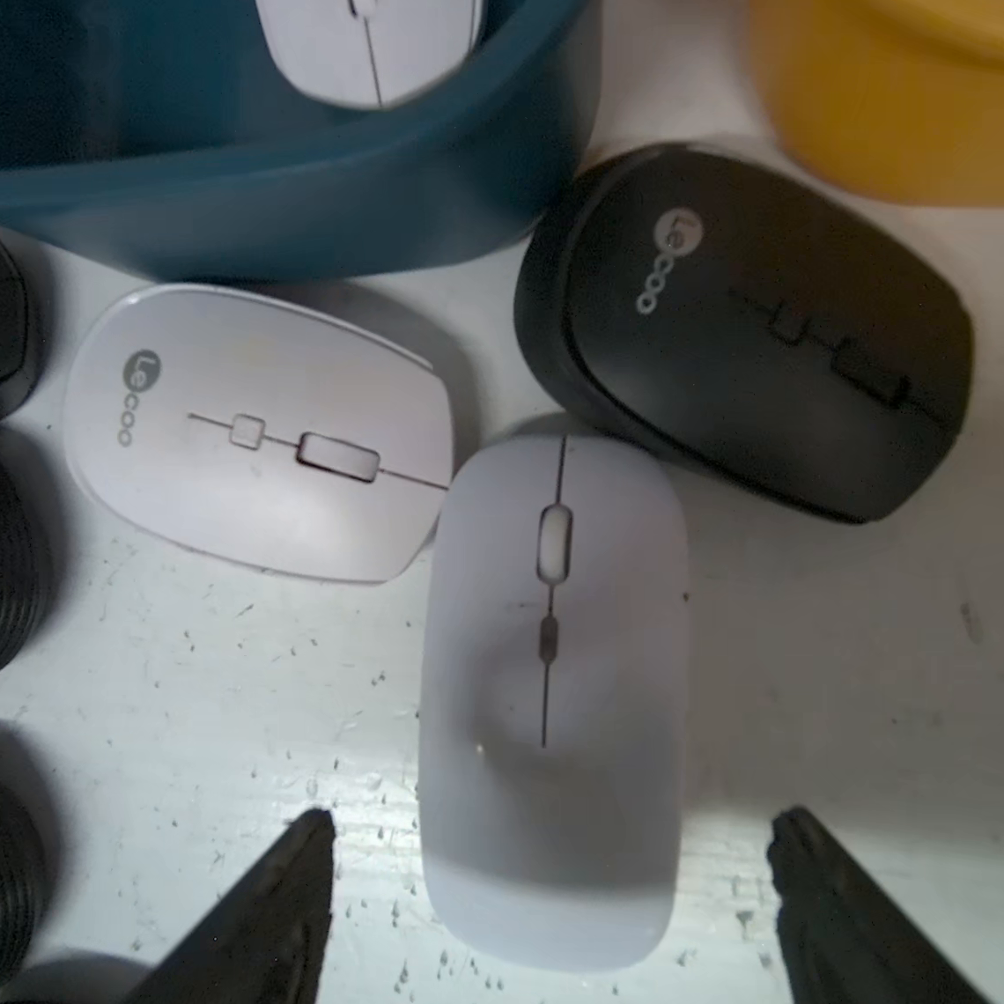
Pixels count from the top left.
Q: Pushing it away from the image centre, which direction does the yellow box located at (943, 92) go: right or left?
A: right
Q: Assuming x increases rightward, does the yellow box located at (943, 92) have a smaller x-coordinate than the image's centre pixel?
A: no
